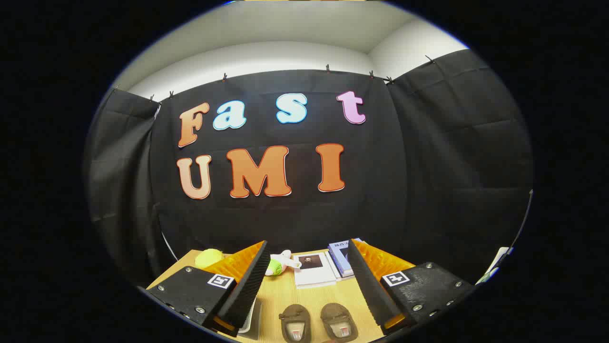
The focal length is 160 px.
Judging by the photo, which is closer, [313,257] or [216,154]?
[313,257]

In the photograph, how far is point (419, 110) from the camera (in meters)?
0.78

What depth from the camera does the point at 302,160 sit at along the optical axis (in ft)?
2.90

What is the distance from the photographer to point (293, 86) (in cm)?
88.5

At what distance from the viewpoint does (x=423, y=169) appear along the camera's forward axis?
0.82 meters

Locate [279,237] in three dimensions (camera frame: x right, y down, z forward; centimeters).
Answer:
(-17.4, 41.5, 86.5)

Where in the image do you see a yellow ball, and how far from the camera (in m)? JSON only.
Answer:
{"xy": [209, 258], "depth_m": 0.536}

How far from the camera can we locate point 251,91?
2.799 ft

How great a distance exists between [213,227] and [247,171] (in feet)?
1.58

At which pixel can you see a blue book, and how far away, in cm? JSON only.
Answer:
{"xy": [342, 257], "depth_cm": 55.7}

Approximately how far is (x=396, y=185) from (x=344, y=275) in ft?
2.46

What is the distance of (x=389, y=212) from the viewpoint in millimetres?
935

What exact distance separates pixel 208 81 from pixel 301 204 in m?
1.35

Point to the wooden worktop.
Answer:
(305, 298)

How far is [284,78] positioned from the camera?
87.9cm

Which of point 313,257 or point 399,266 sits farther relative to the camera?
point 313,257

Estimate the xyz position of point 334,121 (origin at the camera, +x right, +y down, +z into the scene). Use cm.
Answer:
(16.1, -40.2, 91.1)

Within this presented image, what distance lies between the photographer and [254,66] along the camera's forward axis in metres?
0.90

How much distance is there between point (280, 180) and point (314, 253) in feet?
1.62

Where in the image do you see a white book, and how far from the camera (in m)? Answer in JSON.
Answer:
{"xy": [313, 269], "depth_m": 0.571}

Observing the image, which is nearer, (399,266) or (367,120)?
(399,266)
